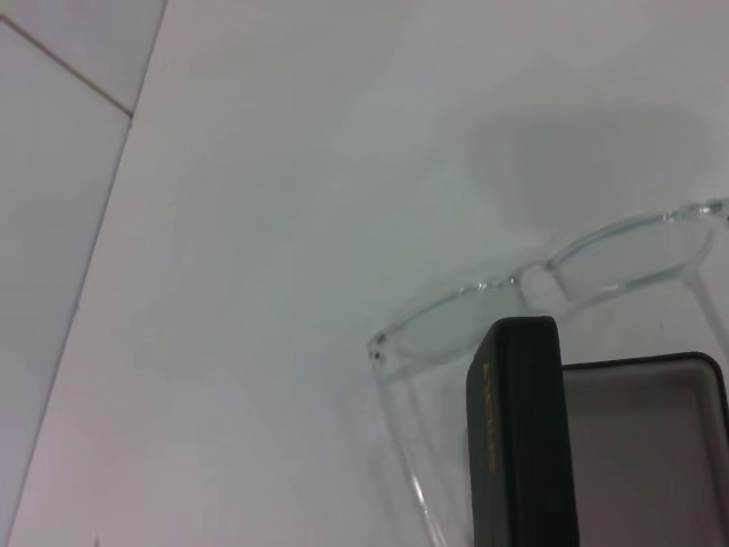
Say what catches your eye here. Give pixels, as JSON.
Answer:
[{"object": "case", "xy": [515, 433]}, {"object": "clear glasses", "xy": [592, 260]}]

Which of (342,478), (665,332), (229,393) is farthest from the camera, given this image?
(229,393)

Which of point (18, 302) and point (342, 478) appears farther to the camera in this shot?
point (18, 302)

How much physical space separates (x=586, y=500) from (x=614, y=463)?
18 mm

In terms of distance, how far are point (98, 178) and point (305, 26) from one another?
0.17m

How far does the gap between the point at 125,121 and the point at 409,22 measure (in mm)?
205

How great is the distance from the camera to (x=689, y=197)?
0.965ft

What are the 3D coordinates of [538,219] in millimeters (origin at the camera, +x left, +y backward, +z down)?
(-84, -322, -26)

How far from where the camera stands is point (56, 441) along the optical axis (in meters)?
0.41

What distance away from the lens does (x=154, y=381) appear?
39.2 centimetres

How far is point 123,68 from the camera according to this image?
474mm

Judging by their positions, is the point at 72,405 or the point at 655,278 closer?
the point at 655,278

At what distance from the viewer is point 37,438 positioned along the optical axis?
1.365ft

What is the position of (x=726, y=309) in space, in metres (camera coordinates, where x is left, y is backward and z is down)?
(-0.143, -0.272, 0.013)

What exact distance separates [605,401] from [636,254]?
64mm

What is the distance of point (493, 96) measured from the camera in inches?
14.10

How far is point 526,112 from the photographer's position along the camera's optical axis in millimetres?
346

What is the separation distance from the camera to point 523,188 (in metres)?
0.33
